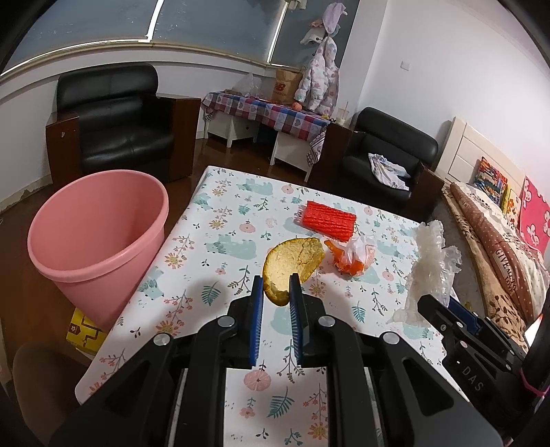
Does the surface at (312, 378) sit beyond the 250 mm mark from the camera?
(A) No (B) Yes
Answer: (A) No
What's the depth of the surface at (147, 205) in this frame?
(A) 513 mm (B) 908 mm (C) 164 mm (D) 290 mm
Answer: (D) 290 mm
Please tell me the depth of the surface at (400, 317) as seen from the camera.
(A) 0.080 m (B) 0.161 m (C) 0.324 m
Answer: (B) 0.161 m
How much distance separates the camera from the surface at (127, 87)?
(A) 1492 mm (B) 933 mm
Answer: (B) 933 mm
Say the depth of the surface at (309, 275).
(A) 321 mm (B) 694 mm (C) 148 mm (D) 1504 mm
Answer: (C) 148 mm
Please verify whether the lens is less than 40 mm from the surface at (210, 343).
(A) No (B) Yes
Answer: (A) No
